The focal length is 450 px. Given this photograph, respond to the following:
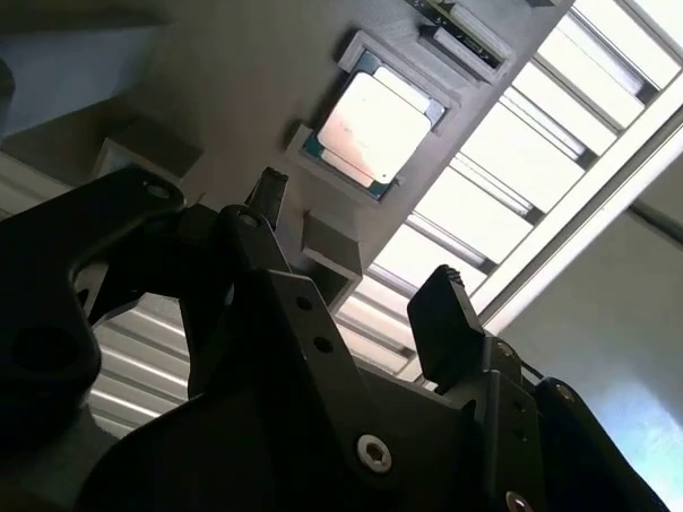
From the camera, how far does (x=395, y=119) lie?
0.665ft

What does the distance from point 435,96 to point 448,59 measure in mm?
18

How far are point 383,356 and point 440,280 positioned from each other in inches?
6.42

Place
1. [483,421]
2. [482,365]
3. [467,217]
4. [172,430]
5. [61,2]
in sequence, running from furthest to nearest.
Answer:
[467,217] → [61,2] → [482,365] → [483,421] → [172,430]

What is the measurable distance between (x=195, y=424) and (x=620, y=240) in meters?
1.403

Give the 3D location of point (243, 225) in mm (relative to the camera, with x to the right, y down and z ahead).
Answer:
(-22, -7, 103)

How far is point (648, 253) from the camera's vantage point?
1244 mm

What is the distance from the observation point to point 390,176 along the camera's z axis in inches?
8.51

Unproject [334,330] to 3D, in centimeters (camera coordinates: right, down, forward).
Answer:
(-0.1, 1.4, 8.4)

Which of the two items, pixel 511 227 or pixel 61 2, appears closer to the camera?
pixel 61 2

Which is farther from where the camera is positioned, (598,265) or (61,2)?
(598,265)

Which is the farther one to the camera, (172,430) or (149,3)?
(149,3)

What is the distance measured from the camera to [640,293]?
1.309 meters

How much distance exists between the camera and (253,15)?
193mm

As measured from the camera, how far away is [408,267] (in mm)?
267

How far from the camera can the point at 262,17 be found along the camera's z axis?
0.634 feet

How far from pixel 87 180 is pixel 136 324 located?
9.6cm

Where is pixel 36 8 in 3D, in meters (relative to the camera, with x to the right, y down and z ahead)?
(-0.129, -0.105, 0.188)

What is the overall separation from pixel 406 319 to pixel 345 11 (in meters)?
0.179

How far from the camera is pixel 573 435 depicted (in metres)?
0.098

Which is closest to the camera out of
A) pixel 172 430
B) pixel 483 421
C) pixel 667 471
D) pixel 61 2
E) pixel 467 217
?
pixel 172 430

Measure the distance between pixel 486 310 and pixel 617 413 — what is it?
164.8 centimetres

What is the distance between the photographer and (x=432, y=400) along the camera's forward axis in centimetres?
9.0
